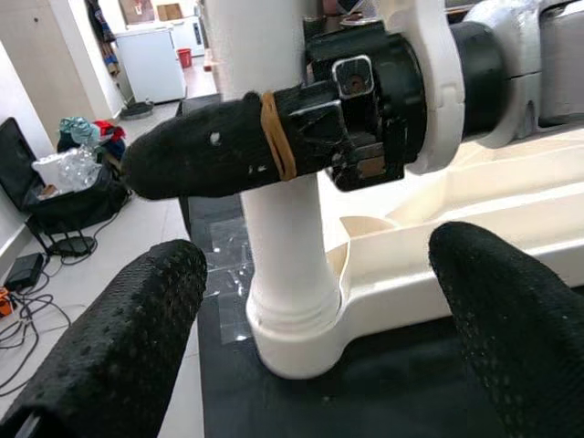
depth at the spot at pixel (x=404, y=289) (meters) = 0.232
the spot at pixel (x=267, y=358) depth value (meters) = 0.225
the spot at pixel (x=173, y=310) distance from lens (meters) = 0.079
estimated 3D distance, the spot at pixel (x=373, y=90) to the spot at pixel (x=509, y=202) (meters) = 0.264
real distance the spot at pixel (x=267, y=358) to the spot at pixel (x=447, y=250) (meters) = 0.164
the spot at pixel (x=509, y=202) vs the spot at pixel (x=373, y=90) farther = spot at pixel (x=509, y=202)
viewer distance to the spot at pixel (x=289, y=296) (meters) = 0.211
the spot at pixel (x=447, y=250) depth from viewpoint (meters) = 0.092
